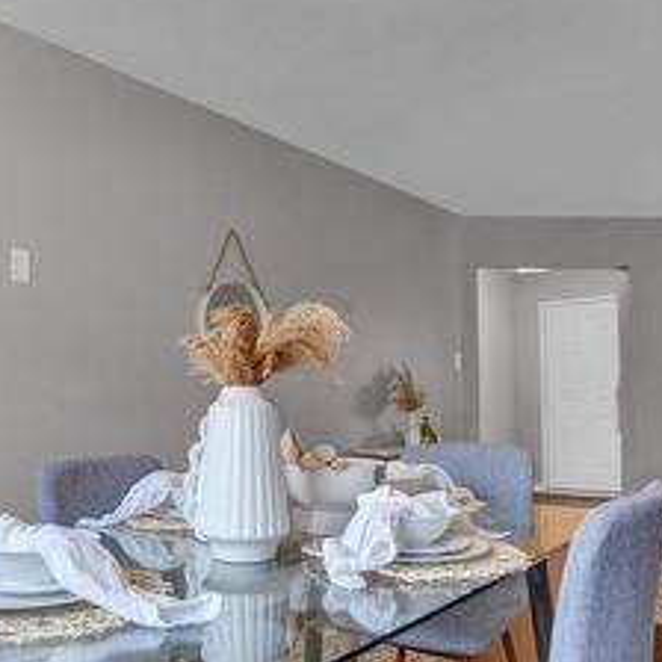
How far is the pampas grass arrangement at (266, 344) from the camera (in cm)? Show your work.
Opposite edges: (184, 344), (346, 339)
Real span ~ 29.3 cm
Span in the image = sqrt((346 - 184)**2 + (344 - 339)**2) = 162 px
Focal length ~ 740 px
Distance from the camera = focal length * real span / span in the image = 740 * 29.3 / 162 = 133.8 cm
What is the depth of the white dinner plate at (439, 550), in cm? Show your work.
Opposite edges: (397, 560), (490, 543)
Real span ~ 17.6 cm
Span in the image = sqrt((490 - 397)**2 + (560 - 543)**2) = 95 px
Distance from the camera = focal length * real span / span in the image = 740 * 17.6 / 95 = 137.1 cm
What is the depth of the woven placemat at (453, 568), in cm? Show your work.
Opposite edges: (379, 582), (527, 553)
Real span ~ 26.3 cm
Span in the image = sqrt((527 - 379)**2 + (582 - 553)**2) = 151 px
Distance from the camera = focal length * real span / span in the image = 740 * 26.3 / 151 = 128.9 cm
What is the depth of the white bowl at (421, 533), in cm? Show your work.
Opposite edges: (397, 531), (451, 531)
Real span ~ 9.9 cm
Span in the image = 451 - 397 = 54 px
Distance from the camera = focal length * real span / span in the image = 740 * 9.9 / 54 = 135.7 cm
